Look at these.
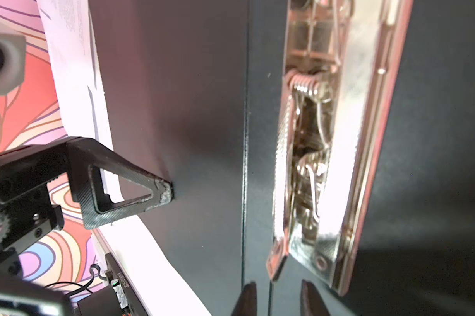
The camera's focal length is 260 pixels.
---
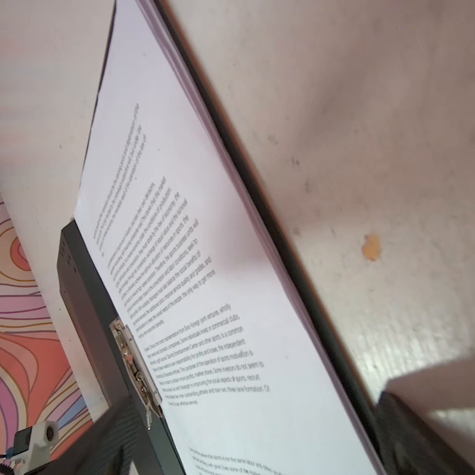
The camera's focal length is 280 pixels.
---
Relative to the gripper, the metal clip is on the left.
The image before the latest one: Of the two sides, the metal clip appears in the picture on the right.
